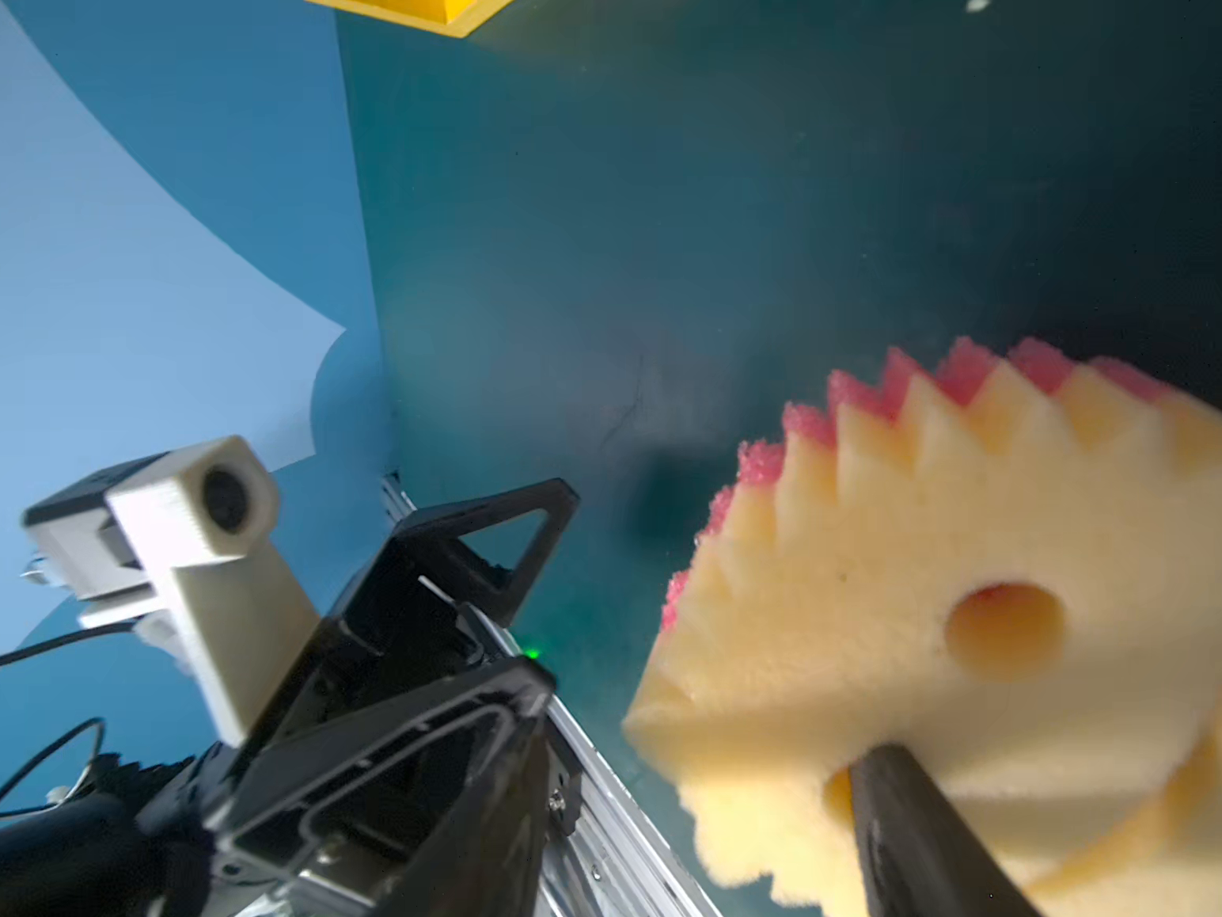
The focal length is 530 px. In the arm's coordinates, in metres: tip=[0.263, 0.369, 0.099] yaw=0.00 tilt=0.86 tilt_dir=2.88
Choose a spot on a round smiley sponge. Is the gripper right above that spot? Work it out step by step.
Round smiley sponge: pixel (1018, 568)
Where the gripper would land: (681, 739)
Offset right in the image ≈ 0.040 m
Offset up in the image ≈ 0.038 m
Image right, in the arm's axes = (cos(yaw), sin(yaw)) = (cos(0.00), sin(0.00)) = (1.000, 0.000)
Image up, in the arm's axes = (-sin(yaw), cos(yaw)) = (0.000, 1.000)
Move = offset right · image right + offset up · image up = 0.040 · (1.000, 0.000) + 0.038 · (0.000, 1.000) = (0.040, 0.038) m
Target = tip + move = (0.263, 0.369) + (0.040, 0.038) = (0.303, 0.407) m
Distance to move = √(0.040² + 0.038²) = 0.055 m
Lined up (within 0.02 m)? 0.055 ≥ 0.02, so no
